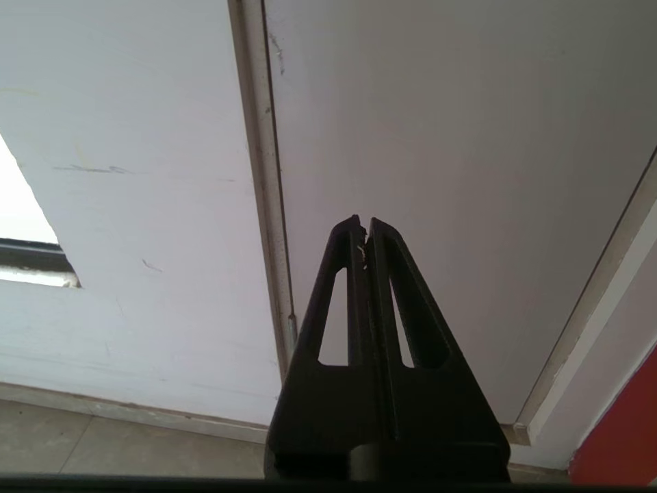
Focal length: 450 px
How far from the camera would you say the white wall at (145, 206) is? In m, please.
Depth: 0.730 metres.
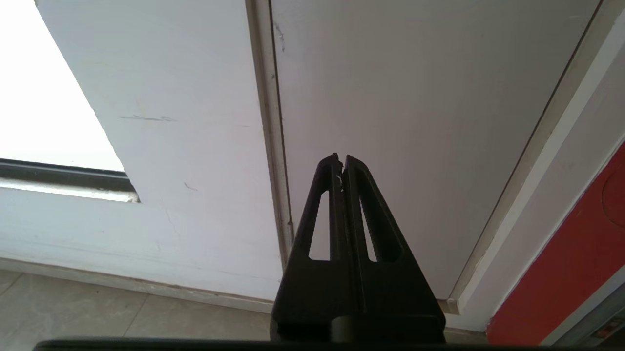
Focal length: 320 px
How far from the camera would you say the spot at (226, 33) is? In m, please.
Depth: 0.553 metres.
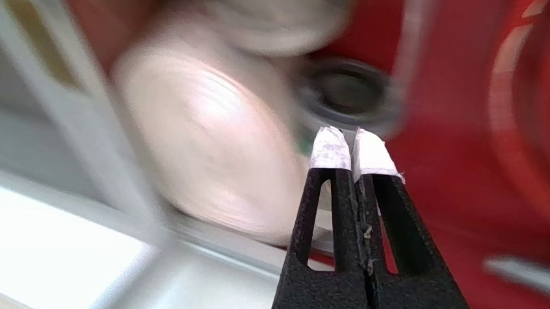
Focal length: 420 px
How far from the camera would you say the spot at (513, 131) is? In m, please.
Depth: 0.337 metres.
